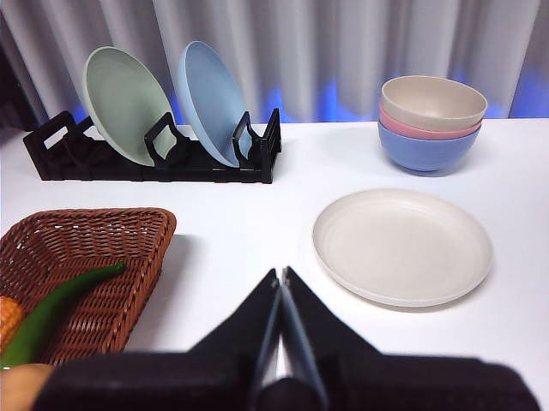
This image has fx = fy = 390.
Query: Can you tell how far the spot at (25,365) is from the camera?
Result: I'd say 28.7 centimetres.
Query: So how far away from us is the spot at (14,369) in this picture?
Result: Somewhere near 27.9 centimetres.
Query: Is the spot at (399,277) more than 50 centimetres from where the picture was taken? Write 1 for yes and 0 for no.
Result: 0
